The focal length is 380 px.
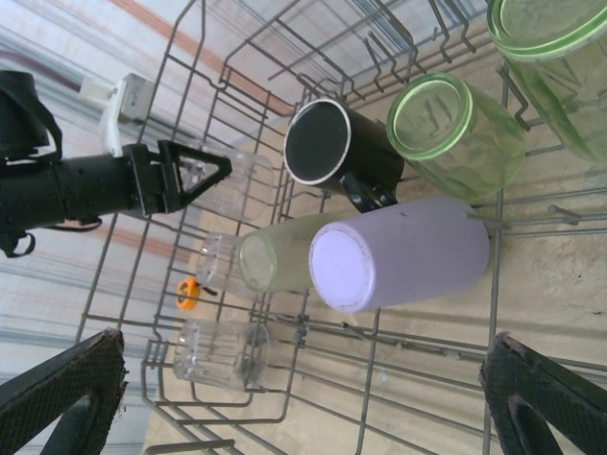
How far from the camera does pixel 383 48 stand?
1.729 feet

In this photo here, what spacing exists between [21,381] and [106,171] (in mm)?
308

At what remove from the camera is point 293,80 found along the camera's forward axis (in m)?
0.597

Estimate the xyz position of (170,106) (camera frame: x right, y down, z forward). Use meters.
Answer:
(-0.278, -0.254, 0.785)

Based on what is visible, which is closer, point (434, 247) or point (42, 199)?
point (434, 247)

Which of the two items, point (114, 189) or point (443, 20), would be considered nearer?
point (114, 189)

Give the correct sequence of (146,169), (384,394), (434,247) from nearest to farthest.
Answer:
(434,247), (146,169), (384,394)

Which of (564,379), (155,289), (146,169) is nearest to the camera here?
(564,379)

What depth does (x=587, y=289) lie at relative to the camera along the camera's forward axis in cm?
27.4

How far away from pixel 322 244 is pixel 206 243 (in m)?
0.249

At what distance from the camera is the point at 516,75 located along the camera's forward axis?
0.202m

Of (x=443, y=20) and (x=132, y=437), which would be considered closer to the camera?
(x=443, y=20)

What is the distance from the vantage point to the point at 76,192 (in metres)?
0.320

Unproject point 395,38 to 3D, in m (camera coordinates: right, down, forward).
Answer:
(0.125, -0.257, 0.511)

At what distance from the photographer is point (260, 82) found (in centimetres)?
62.5

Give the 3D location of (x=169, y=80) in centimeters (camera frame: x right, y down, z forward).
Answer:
(-25.1, -27.6, 70.2)

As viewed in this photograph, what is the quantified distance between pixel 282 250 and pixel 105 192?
166 mm

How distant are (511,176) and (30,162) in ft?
1.278

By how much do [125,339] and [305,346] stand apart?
51.1 cm

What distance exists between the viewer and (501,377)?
81mm

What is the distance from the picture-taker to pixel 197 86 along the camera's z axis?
70.7cm

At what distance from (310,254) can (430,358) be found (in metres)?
0.168

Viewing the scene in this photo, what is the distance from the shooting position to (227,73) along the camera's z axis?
0.633 meters
